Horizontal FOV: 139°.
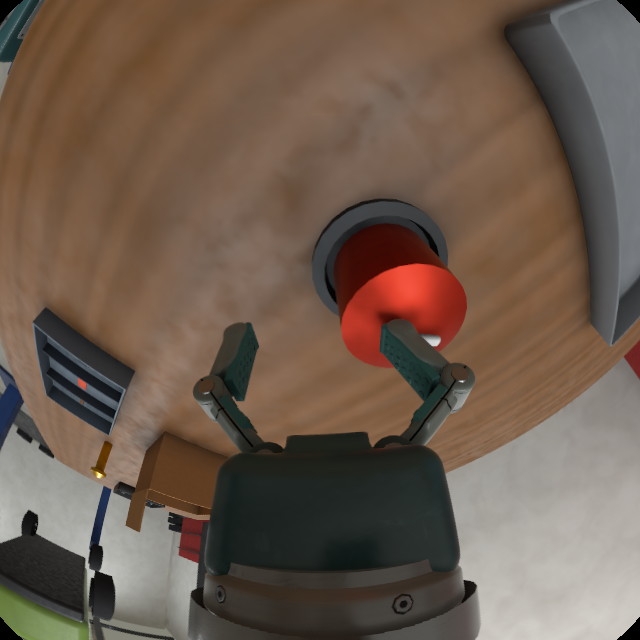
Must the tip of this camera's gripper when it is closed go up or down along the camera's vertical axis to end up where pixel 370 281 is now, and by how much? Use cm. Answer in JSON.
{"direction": "up", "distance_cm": 2.1}

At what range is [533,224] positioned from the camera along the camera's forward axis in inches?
5.94

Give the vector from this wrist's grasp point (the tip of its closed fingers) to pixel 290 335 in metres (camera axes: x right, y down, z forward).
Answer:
(-0.027, 0.008, 0.096)

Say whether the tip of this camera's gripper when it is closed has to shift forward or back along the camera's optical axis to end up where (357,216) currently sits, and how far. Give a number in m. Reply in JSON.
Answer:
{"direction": "forward", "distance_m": 0.025}

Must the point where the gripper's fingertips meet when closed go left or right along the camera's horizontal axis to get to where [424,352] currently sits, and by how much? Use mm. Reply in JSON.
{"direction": "right", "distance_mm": 36}

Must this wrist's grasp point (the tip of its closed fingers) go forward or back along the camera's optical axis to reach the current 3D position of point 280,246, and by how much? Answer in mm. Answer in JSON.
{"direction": "forward", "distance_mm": 46}

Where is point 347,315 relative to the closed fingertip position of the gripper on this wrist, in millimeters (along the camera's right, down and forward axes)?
(10, -7, 3)

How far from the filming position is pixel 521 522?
1.53 meters

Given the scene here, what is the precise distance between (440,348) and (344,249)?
0.08 m

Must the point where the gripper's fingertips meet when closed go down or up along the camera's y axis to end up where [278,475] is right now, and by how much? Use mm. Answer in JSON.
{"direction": "down", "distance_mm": 30}

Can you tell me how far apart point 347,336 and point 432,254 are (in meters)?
0.06

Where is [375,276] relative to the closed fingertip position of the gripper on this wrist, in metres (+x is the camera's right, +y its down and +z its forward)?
(0.021, -0.023, -0.009)

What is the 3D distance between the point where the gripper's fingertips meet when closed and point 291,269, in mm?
73

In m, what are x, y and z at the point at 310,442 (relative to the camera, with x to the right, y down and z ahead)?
(-0.002, 0.031, 0.062)

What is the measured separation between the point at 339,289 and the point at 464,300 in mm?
66

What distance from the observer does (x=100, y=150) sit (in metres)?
0.11

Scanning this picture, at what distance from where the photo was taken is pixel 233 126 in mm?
115

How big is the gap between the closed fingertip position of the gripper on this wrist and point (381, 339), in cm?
2.6

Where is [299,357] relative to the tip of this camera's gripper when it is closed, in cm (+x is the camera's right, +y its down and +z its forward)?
(-2.1, 2.9, 11.3)

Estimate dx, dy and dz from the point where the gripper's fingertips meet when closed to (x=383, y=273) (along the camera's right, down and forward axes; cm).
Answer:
(2.4, -2.4, -1.1)
